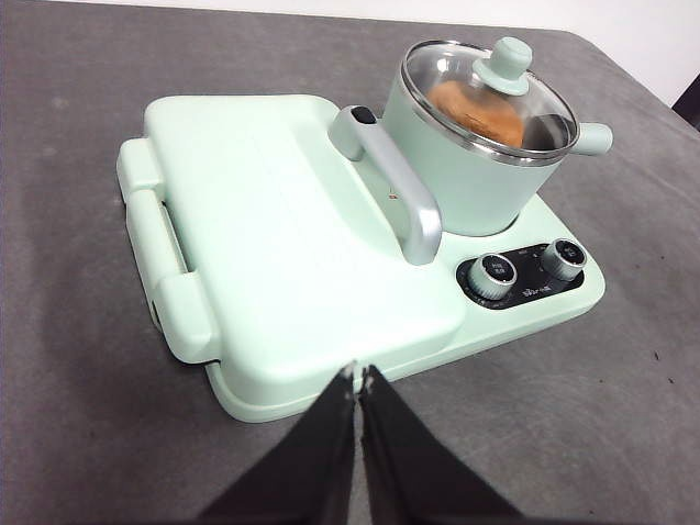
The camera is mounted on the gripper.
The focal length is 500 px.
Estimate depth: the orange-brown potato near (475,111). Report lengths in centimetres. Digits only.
40.9
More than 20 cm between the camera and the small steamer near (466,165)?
yes
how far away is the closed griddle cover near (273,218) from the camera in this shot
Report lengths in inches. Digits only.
13.3
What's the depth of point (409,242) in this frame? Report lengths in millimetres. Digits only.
339
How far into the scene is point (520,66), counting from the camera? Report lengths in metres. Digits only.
0.380
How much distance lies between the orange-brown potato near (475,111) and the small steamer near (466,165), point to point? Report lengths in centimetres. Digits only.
6.2
